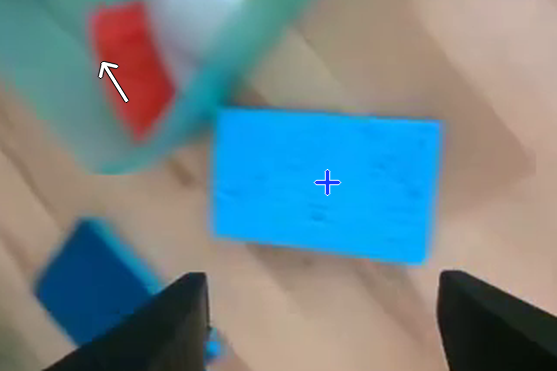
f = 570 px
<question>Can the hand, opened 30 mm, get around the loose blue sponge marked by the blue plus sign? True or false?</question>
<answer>false</answer>
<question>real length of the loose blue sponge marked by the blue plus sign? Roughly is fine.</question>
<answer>106 mm</answer>
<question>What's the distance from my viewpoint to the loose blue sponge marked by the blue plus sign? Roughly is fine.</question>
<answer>256 mm</answer>
